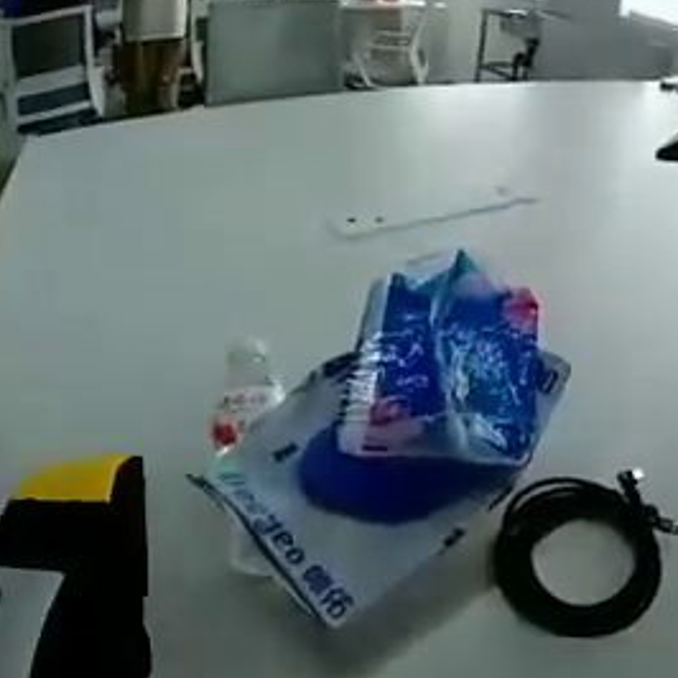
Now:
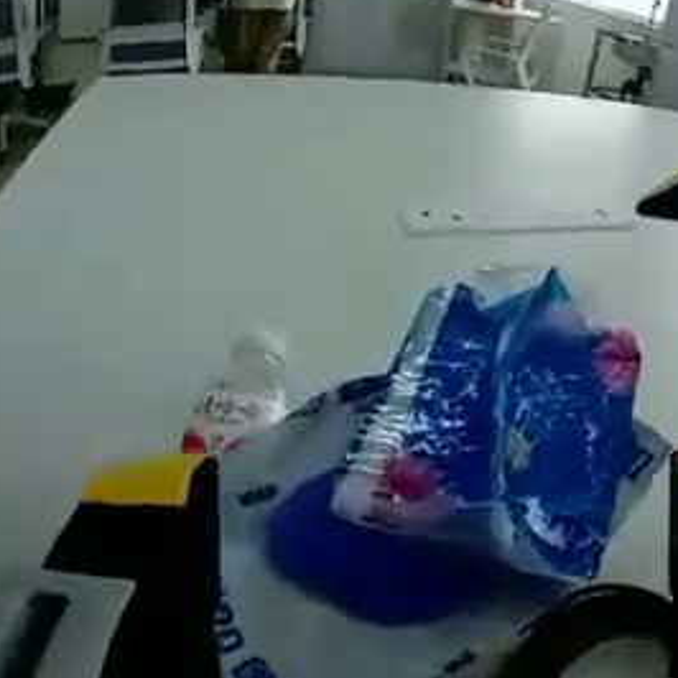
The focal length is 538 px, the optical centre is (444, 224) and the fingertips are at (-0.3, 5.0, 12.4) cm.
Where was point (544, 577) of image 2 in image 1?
[495, 465]
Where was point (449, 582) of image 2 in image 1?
[431, 483]
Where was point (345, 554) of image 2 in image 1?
[356, 478]
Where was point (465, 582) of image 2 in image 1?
[442, 481]
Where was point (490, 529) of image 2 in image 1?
[450, 438]
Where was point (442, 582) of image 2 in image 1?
[426, 484]
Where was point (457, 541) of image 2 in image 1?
[430, 454]
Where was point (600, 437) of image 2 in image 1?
[516, 366]
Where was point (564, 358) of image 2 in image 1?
[480, 314]
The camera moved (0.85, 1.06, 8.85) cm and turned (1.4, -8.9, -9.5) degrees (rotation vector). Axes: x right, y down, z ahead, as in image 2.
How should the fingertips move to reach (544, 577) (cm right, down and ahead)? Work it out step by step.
In image 1: (495, 465)
Lens distortion: too large to triangulate
Estimated depth ≈ 16.4 cm
Right of the camera ≈ 3.7 cm
Down from the camera ≈ 12.9 cm
From the fingertips = (right, down, depth) - fingertips = (3.7, 12.9, 16.4) - (-0.3, 5.0, 12.4) = (4.0, 7.9, 4.0) cm
Is that point where the fingertips would close? no
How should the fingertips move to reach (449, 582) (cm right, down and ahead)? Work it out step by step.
In image 1: (431, 483)
Lens distortion: too large to triangulate
Estimated depth ≈ 16.6 cm
Right of the camera ≈ 0.2 cm
Down from the camera ≈ 13.2 cm
From the fingertips = (right, down, depth) - fingertips = (0.2, 13.2, 16.6) - (-0.3, 5.0, 12.4) = (0.5, 8.2, 4.2) cm
Is that point where the fingertips would close? no
